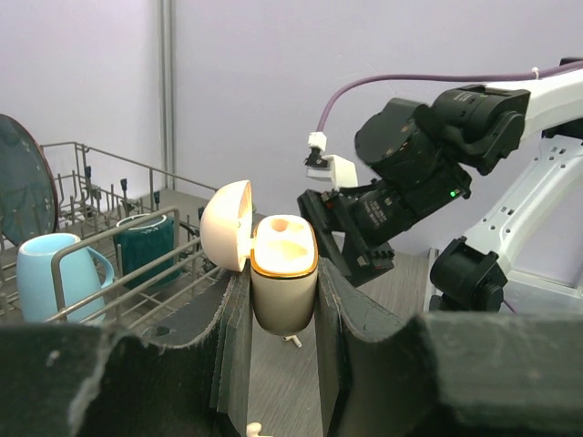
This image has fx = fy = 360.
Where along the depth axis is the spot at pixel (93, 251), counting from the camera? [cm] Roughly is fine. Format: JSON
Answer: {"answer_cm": 45}
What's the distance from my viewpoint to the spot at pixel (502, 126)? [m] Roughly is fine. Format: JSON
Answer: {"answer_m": 0.31}
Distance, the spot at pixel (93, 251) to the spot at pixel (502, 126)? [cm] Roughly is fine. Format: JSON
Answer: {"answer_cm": 47}
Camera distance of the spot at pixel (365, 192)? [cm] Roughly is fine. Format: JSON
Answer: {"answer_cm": 39}
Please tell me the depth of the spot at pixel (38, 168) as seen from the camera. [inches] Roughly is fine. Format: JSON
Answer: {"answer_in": 20}
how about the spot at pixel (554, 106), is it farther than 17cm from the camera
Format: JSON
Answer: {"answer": true}
